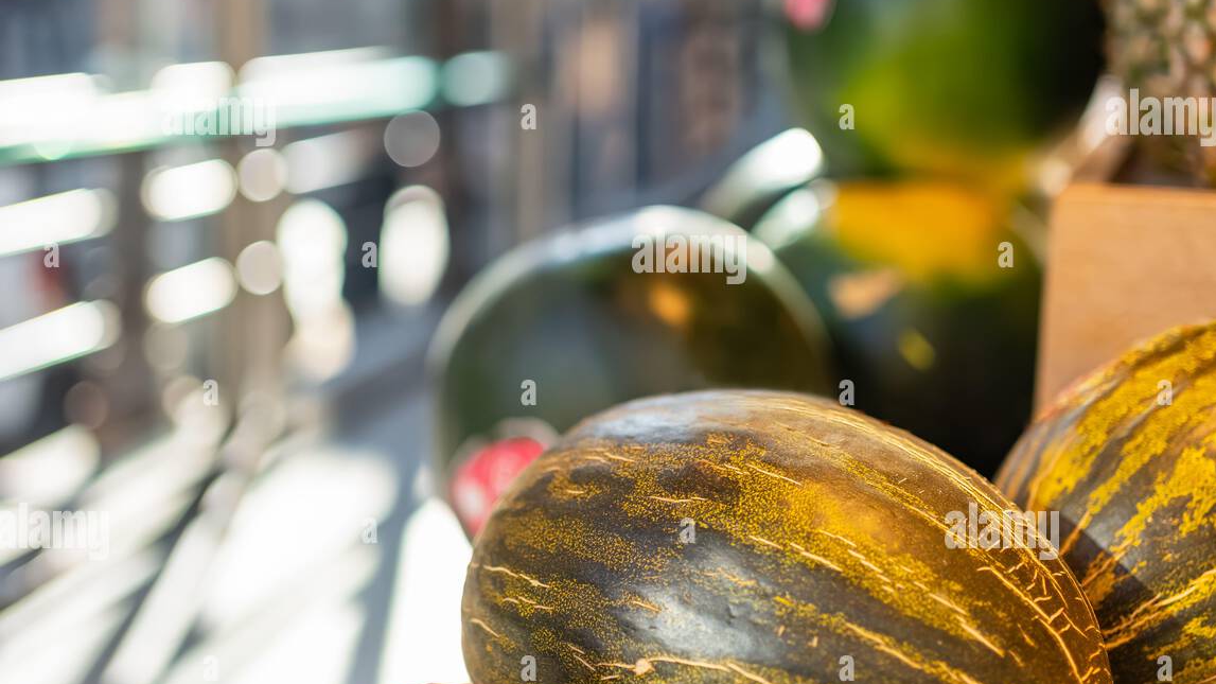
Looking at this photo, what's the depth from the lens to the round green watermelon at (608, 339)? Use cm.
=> 120.8
